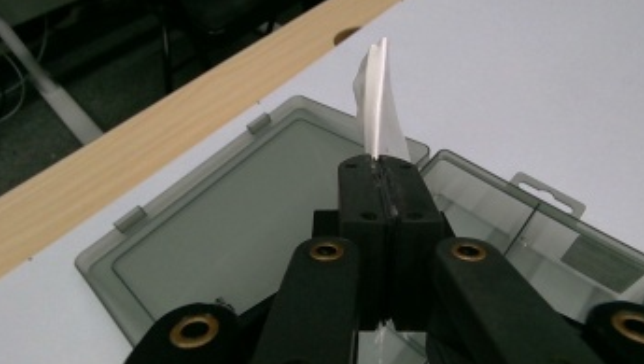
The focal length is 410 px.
the packet at pixel (380, 107) camera depth: 14 centimeters
closer to camera (pixel (599, 221) vs pixel (586, 88)): pixel (599, 221)
pixel (352, 280) camera distance: 7 centimeters
est. distance pixel (352, 280) to the packet at pixel (380, 107): 8 centimeters
